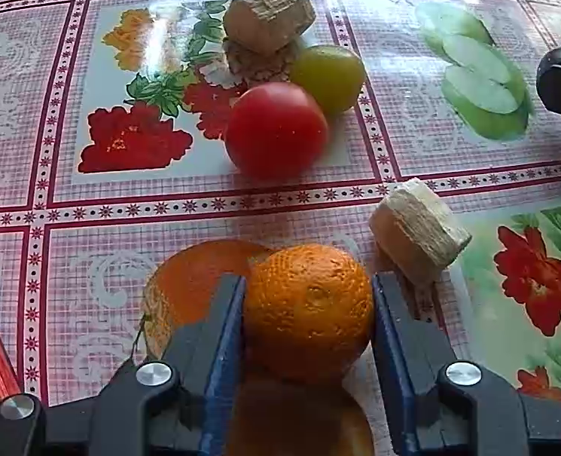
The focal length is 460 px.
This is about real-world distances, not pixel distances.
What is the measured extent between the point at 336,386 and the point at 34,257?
103mm

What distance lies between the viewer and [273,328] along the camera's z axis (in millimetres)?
106

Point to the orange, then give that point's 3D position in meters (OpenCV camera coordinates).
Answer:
(309, 313), at (0.006, 0.020, 0.104)

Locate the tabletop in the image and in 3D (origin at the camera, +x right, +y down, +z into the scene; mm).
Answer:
[481,27], at (104, -101, 207)

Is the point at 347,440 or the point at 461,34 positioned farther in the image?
the point at 461,34

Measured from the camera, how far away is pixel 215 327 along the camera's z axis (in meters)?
0.099

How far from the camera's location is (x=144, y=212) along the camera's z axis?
14.9cm

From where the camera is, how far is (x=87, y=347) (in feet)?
0.420

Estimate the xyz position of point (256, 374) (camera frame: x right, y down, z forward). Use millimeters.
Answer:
(-7, 42, 129)

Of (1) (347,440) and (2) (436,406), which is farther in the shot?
(1) (347,440)

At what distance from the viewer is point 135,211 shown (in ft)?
0.487

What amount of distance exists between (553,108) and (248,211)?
0.125m

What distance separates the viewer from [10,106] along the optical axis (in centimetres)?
16.1

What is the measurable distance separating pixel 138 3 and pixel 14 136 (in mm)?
87

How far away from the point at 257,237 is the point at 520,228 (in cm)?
9.7

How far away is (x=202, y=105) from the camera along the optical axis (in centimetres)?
16.9

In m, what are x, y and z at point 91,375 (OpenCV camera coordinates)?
(-0.055, 0.045, 0.125)

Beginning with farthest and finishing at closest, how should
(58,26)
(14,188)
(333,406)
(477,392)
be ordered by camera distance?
(58,26), (14,188), (333,406), (477,392)

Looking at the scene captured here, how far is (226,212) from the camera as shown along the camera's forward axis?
0.151 m
